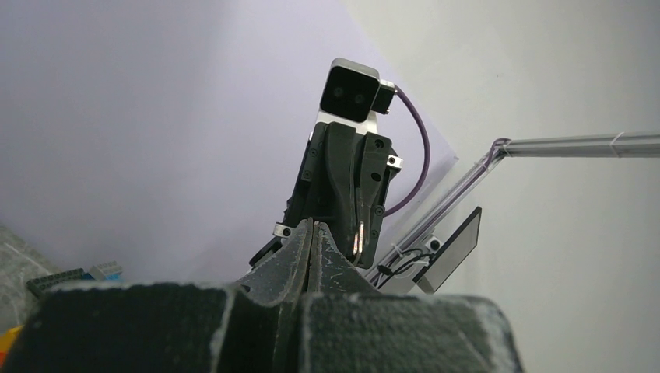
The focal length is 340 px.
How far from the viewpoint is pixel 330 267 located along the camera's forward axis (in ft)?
0.300

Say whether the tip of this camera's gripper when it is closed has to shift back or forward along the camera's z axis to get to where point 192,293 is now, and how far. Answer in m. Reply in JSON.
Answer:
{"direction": "back", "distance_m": 0.115}

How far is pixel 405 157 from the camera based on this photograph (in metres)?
0.895

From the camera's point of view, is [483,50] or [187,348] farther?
[483,50]

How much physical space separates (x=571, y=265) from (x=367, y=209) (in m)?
1.236

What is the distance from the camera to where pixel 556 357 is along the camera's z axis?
1.164 metres

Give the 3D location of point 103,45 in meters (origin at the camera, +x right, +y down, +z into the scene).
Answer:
(-0.475, -0.303, 0.701)

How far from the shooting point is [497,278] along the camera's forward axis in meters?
1.089

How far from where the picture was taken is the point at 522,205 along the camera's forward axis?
1.060 m

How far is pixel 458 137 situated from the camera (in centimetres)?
95.5

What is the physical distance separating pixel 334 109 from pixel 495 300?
1.079 metres

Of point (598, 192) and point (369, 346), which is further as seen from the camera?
point (598, 192)

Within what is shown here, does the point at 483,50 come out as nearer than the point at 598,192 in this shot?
Yes

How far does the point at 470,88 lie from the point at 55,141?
40.44 inches

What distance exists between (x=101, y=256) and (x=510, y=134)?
44.00 inches

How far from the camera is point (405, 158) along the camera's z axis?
896mm

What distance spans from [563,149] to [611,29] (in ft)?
2.175

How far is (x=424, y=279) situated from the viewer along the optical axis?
74.1cm

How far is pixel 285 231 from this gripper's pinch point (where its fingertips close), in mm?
108

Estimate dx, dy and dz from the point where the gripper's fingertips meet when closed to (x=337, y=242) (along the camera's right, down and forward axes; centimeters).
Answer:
(1.1, 1.3, 3.9)

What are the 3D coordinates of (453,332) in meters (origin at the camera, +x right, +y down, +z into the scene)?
(0.012, 0.014, 0.031)

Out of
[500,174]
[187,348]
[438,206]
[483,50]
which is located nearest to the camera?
[187,348]

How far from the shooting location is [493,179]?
102.8cm

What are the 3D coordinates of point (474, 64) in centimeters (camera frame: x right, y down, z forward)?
(40.9, -35.1, 94.0)

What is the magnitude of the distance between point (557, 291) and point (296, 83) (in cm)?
109.1

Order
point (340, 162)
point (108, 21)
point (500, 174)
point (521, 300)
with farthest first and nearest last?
point (521, 300) → point (500, 174) → point (108, 21) → point (340, 162)

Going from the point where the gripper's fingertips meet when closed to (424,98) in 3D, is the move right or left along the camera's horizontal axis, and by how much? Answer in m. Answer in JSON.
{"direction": "right", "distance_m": 0.269}
